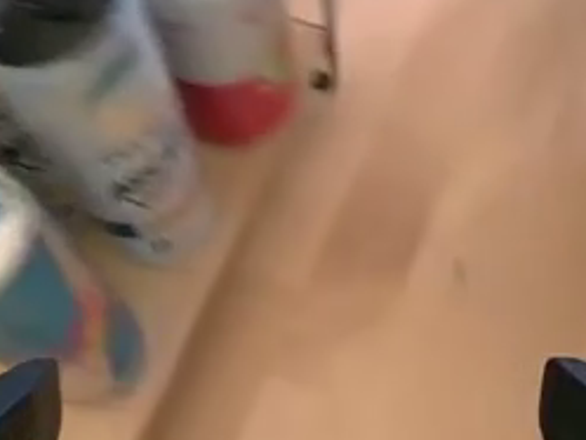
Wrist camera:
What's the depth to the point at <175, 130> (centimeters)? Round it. 30
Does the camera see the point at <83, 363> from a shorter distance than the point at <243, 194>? Yes.
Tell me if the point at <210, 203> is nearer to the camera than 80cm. Yes.
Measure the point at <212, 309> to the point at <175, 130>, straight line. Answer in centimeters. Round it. 13
